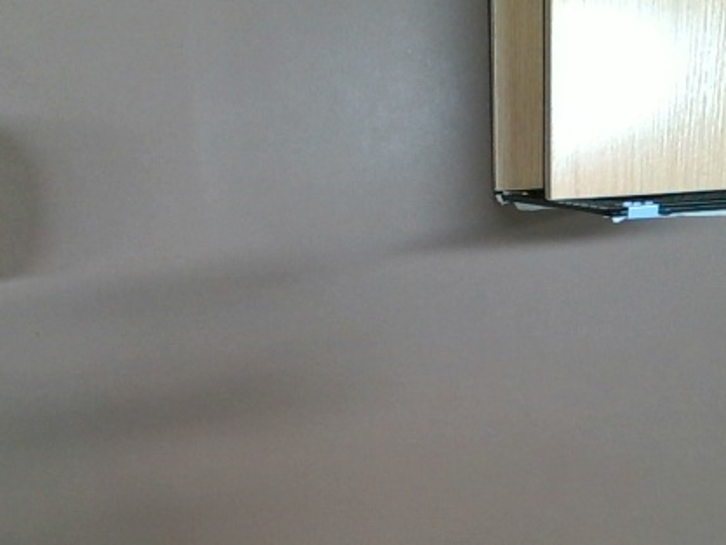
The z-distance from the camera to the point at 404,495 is 62.9 centimetres.
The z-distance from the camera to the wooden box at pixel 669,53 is 43.8 centimetres.
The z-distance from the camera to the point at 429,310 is 60.7 centimetres.
